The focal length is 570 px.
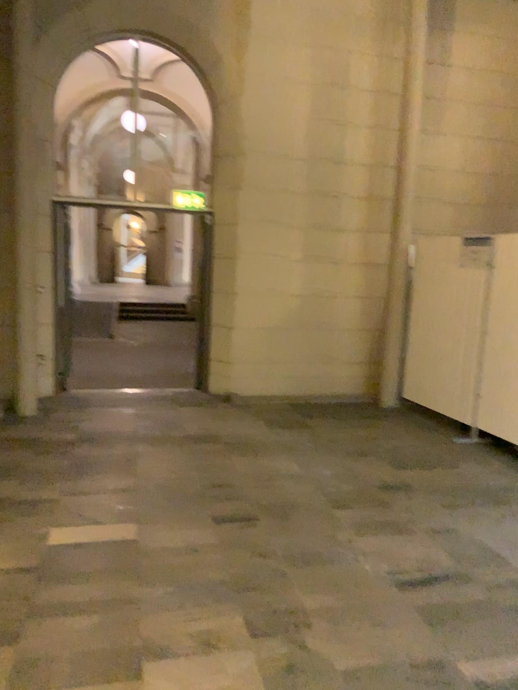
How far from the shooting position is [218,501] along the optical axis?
12.5 ft

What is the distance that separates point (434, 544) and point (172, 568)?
1.53m

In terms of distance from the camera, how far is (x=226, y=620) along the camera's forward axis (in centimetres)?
256

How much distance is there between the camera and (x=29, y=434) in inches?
195

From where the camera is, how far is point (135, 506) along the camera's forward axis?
12.0 feet

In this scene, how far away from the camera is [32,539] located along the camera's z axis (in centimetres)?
320

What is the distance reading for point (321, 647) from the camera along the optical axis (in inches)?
95.0

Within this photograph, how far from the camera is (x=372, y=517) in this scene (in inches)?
145

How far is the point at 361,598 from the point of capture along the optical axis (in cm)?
279

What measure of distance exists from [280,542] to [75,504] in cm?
136

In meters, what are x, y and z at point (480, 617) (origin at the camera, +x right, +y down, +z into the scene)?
(1.04, 1.32, 2.68)

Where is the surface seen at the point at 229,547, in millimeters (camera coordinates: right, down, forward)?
(-161, 1184, 3221)

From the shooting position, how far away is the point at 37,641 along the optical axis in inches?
93.2

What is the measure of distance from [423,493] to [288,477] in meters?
0.98

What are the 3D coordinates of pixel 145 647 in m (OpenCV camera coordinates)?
(-0.46, 1.28, 2.36)
